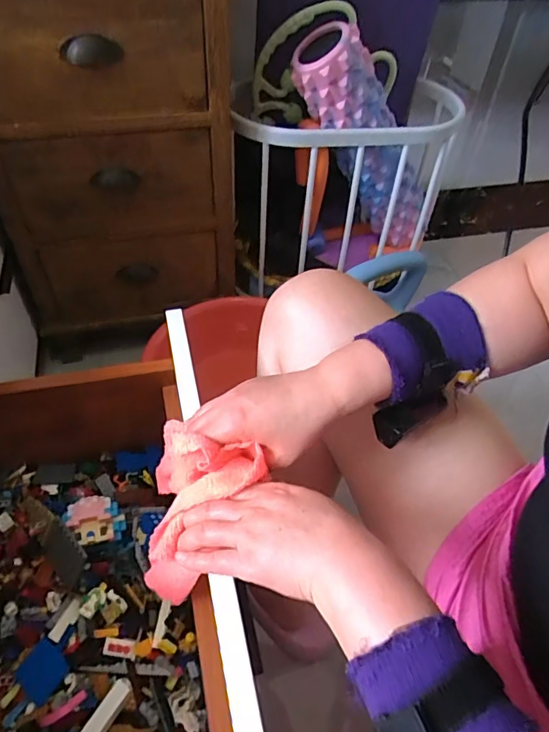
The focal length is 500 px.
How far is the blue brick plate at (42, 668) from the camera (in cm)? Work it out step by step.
Endpoints: (61, 648), (25, 694)
Physical span ≈ 6.3 cm
Span in pixels = √((61 − 25)² + (694 − 648)²) = 58 px
Distance = focal length × physical span ÷ span in pixels = 500 × 6.3 ÷ 58 = 54.3 cm
